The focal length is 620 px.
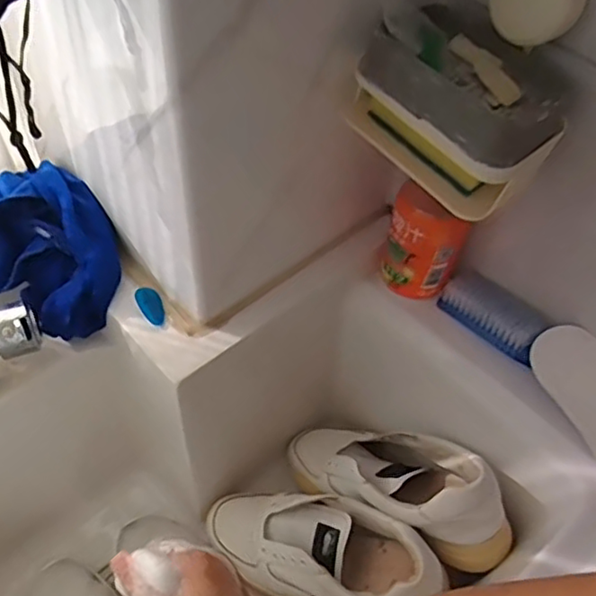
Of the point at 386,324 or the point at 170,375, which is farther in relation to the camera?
the point at 386,324

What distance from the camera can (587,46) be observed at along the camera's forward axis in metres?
0.41

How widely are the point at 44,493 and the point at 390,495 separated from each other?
1.113ft

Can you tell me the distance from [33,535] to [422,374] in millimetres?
416

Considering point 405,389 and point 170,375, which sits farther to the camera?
point 405,389

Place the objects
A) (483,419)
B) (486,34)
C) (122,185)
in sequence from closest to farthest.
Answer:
1. (486,34)
2. (122,185)
3. (483,419)

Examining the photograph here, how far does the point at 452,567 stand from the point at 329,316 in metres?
0.26

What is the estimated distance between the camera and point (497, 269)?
554mm

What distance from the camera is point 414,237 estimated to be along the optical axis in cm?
52.9

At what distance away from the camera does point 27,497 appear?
57.5 cm

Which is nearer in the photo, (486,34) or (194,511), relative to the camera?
(486,34)

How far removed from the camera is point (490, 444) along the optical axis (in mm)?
549

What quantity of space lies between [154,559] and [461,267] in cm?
36.7

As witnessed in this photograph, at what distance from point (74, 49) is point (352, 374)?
1.324 ft

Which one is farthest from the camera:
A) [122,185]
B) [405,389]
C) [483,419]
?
[405,389]

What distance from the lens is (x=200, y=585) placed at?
354 mm

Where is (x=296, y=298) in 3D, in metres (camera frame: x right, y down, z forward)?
(-0.003, 0.003, 0.638)

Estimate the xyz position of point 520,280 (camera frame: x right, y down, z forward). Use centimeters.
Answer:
(19.0, -1.3, 54.4)

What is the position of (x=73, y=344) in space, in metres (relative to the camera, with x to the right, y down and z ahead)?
(-0.202, 0.043, 0.548)

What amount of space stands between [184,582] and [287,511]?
0.674 ft

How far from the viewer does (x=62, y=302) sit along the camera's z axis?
516 millimetres

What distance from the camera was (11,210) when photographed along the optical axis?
0.52 meters

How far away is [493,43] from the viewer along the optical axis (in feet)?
1.44
